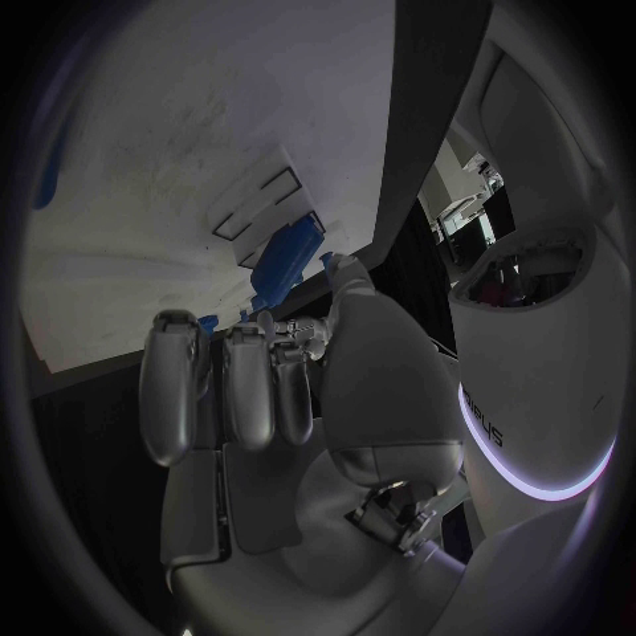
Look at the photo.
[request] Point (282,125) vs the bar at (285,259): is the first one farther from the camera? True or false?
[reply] False.
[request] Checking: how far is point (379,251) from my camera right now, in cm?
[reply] It's about 43.0 cm away.
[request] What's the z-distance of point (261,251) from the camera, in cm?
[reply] That's 12.5 cm.
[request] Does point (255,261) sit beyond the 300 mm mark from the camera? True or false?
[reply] False.
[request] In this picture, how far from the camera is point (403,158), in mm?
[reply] Roughly 119 mm from the viewpoint.
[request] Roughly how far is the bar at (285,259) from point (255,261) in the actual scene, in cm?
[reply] About 3.2 cm.
